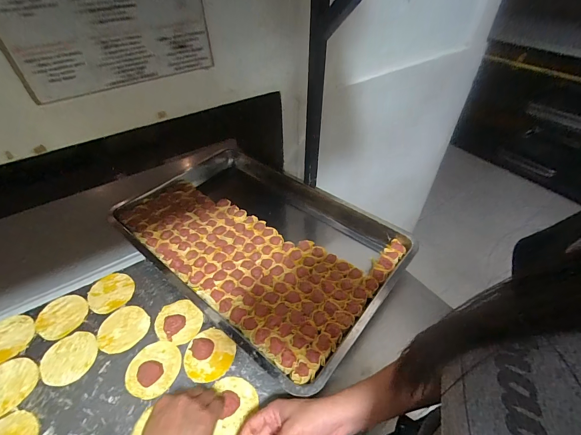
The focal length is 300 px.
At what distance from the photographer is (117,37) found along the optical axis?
0.44 meters

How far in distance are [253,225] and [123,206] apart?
1.037 feet

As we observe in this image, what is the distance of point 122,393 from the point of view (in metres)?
0.46

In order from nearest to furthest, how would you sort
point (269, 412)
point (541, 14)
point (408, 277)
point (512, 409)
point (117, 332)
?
point (512, 409) < point (269, 412) < point (117, 332) < point (408, 277) < point (541, 14)

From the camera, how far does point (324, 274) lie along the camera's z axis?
582 mm

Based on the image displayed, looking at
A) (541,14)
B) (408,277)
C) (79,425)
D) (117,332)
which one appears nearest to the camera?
(79,425)

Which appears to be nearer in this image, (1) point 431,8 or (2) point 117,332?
(2) point 117,332

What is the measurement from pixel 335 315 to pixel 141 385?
1.060 feet

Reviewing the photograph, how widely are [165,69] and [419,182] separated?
1180 mm

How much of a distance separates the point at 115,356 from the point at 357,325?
0.40 m

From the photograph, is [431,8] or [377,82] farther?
[377,82]

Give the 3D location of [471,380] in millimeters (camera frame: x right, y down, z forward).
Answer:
(119, 106, 197)

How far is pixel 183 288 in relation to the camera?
54.4cm

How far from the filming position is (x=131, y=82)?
18.93 inches

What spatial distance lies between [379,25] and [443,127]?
2.391ft

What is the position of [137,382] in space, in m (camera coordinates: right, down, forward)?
(-0.236, 0.255, 0.467)

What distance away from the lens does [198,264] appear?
59.7cm

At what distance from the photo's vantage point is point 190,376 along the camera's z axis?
477 millimetres

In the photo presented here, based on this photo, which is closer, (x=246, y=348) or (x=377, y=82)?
(x=246, y=348)

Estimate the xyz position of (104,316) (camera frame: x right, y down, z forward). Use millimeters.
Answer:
(-341, 181, 554)

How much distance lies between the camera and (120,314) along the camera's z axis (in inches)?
21.75

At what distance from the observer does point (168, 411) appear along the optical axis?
349mm

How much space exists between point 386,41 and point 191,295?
66.6 cm
